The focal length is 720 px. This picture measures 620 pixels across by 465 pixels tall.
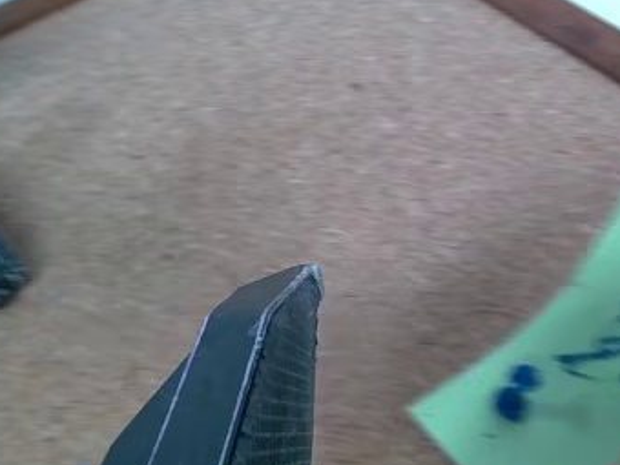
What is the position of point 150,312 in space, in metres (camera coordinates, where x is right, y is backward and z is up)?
(-0.038, -0.179, -0.020)

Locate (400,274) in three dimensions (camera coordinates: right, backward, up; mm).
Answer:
(22, -171, -10)

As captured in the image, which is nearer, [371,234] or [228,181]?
[371,234]

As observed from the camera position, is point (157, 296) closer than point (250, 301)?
No

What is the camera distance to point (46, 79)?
0.25 meters

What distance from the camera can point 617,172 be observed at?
178 mm

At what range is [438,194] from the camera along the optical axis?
18.5 centimetres

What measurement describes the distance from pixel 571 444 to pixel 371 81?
0.13m

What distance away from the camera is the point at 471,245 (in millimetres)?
173

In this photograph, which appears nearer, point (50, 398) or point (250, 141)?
point (50, 398)

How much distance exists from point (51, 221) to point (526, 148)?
0.432 ft

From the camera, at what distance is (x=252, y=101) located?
0.23 metres

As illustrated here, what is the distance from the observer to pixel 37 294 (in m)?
0.19

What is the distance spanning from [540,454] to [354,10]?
0.17 meters

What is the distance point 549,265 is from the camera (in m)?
0.16

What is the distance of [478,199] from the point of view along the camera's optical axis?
181 mm
